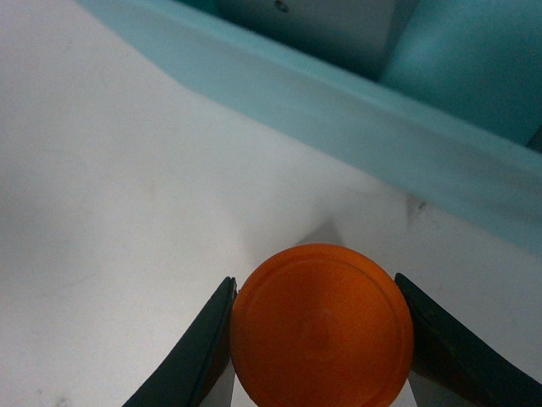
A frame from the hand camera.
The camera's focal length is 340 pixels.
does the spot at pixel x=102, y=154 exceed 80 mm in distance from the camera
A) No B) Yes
B) Yes
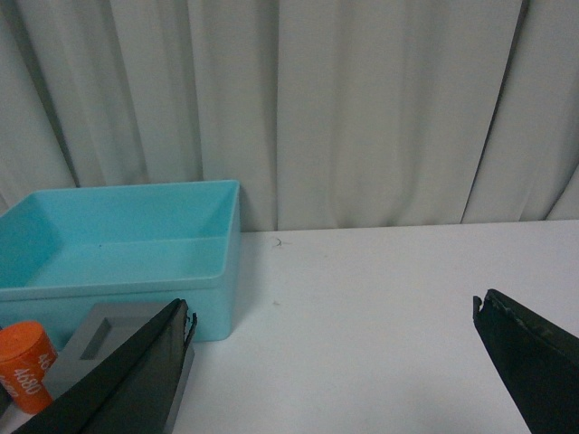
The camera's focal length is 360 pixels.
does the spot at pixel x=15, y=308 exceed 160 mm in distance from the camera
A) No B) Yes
B) Yes
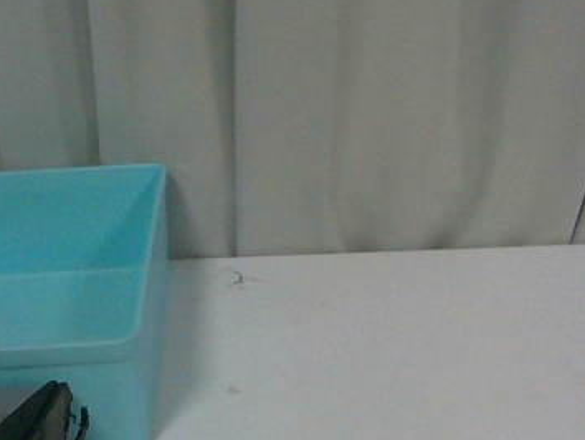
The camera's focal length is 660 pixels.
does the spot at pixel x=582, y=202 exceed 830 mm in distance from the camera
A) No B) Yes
A) No
